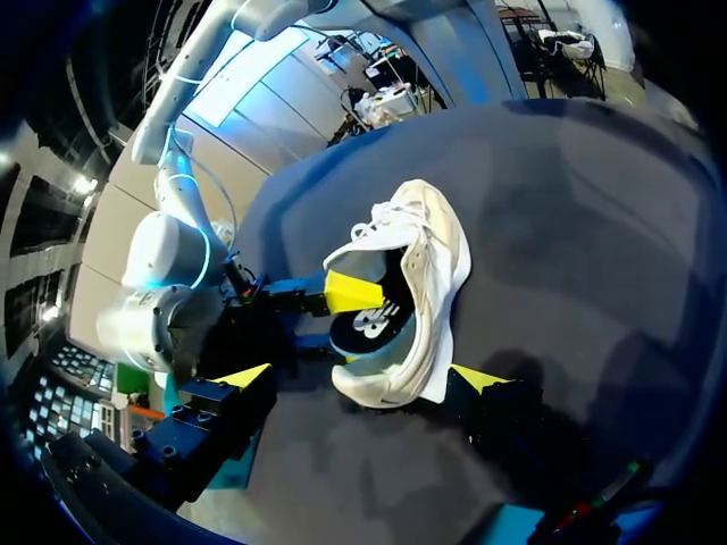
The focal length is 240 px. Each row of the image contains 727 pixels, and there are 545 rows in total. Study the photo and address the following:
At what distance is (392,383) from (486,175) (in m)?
0.313

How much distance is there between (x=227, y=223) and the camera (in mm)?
1552

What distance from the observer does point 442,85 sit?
0.616 m

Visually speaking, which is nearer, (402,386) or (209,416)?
(209,416)

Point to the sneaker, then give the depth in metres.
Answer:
[427,278], 0.196 metres

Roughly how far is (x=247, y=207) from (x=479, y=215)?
2152 mm

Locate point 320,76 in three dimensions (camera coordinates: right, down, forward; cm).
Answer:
(-48.4, -241.0, 208.7)

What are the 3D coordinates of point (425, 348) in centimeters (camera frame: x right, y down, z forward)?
(5.3, 5.8, 19.0)

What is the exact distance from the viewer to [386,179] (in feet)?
1.423

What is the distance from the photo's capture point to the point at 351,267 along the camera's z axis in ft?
0.719

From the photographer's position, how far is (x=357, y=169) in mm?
515

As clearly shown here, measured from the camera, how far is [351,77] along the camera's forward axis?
82.16 inches

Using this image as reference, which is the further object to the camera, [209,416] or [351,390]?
[351,390]

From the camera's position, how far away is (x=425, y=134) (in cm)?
42.4

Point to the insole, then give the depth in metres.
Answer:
[369, 327], 0.202 metres

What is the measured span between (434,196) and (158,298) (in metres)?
0.315

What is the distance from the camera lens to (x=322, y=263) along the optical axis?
17.66 inches

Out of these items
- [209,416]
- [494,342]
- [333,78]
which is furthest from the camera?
[333,78]
